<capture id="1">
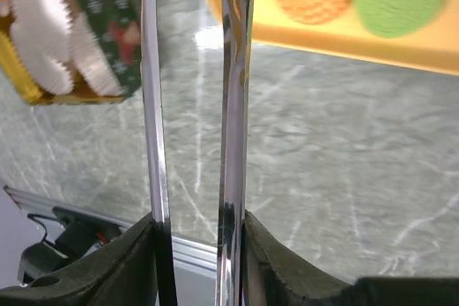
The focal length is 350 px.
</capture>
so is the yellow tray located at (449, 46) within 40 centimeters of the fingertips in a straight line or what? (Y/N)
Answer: Y
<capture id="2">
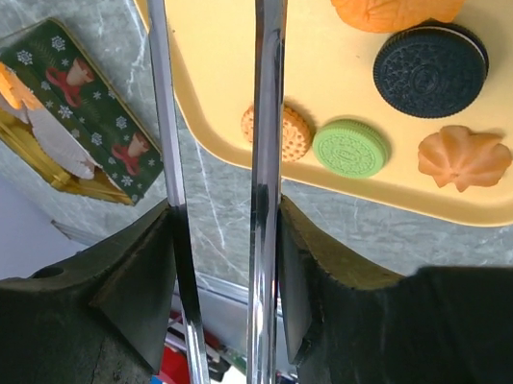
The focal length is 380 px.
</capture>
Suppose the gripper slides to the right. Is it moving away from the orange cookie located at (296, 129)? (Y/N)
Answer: N
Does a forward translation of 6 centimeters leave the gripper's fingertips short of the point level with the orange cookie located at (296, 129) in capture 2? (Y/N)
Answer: Y
